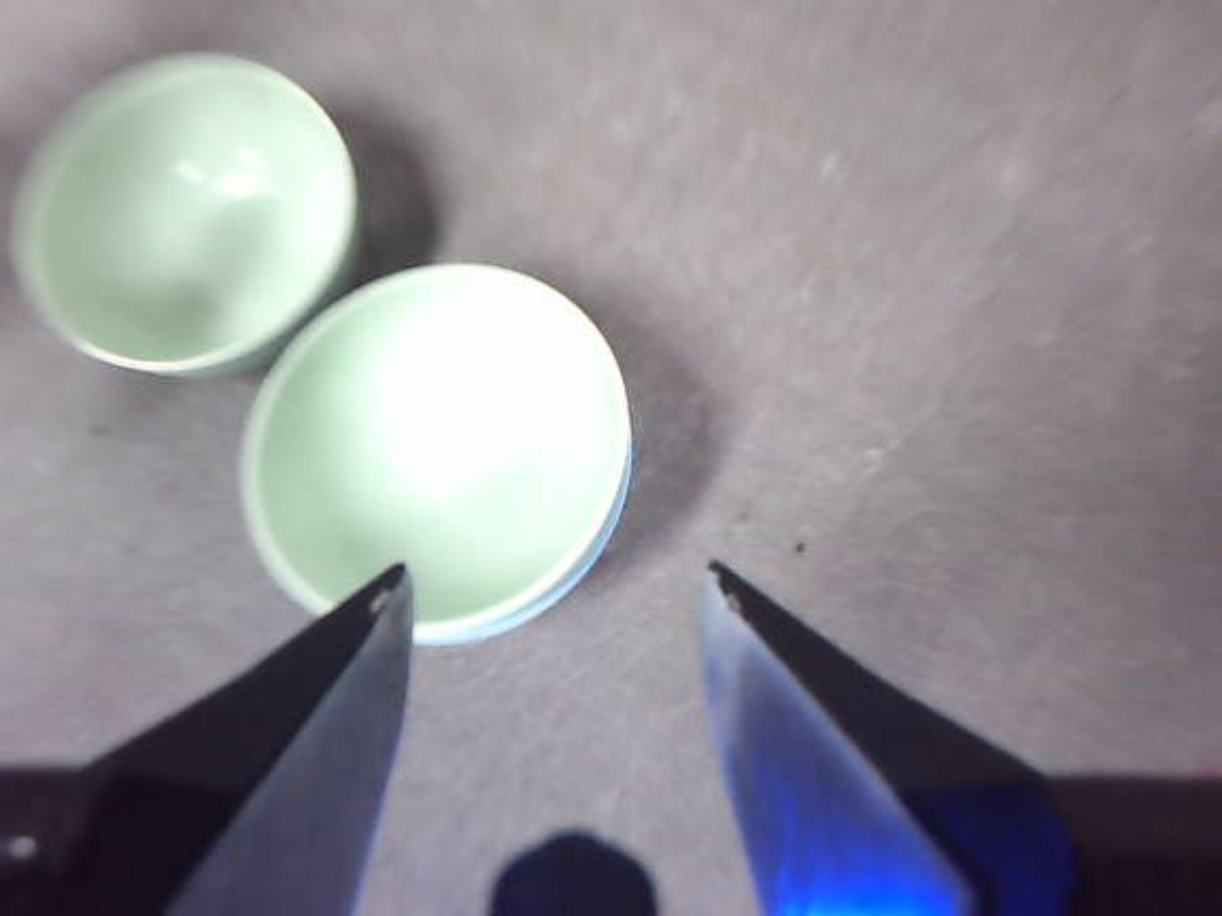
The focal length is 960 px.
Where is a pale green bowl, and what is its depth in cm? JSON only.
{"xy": [185, 213], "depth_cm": 43.9}
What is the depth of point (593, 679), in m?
0.37
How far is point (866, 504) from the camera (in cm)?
37.3
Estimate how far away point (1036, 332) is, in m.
0.39
